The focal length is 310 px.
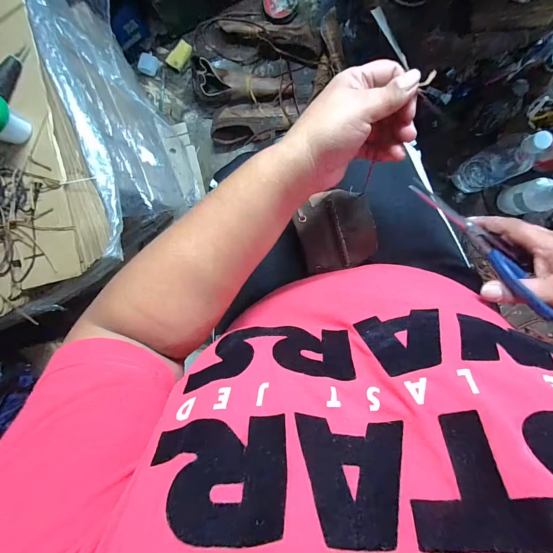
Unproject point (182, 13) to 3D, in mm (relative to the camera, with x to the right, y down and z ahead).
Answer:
(-240, -676, 764)

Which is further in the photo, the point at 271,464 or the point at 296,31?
the point at 296,31

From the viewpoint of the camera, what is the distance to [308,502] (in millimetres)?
138

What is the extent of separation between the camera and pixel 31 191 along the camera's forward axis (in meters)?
0.393

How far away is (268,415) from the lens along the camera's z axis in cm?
16.5

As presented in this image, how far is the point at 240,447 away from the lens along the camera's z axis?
155 millimetres

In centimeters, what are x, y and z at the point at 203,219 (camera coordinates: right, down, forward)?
(-5.4, -4.3, 23.0)

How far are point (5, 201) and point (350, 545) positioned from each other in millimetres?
500

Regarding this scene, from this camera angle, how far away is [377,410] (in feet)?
0.548

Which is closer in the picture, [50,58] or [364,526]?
[364,526]

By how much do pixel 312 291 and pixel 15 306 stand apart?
15.32 inches

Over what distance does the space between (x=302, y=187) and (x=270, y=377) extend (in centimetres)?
14.4

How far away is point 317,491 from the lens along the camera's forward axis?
14.2 cm

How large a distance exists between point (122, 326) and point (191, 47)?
2.837 ft

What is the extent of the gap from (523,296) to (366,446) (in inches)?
8.50

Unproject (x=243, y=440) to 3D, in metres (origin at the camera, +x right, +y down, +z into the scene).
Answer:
(-0.016, 0.081, 0.157)

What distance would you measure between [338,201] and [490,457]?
262mm

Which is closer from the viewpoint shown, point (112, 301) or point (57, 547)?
point (57, 547)

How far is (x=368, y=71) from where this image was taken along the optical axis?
22.5cm

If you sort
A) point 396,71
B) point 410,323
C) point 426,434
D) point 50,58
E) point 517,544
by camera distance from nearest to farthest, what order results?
point 517,544 < point 426,434 < point 410,323 < point 396,71 < point 50,58

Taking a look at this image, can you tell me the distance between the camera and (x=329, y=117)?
0.213 m

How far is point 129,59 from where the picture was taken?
81.4 cm

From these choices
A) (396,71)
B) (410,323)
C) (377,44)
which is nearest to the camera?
(410,323)
